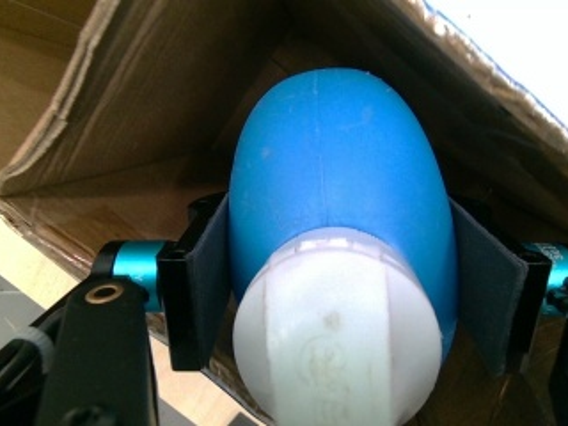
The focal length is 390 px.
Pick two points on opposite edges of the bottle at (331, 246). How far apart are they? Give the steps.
Actual size ≈ 5.4 cm
Edge pixels: (229, 246), (453, 246)
Size in the image = 453 − 229 = 224 px
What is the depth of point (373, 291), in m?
0.06
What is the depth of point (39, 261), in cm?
32.2
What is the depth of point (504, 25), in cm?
21.8
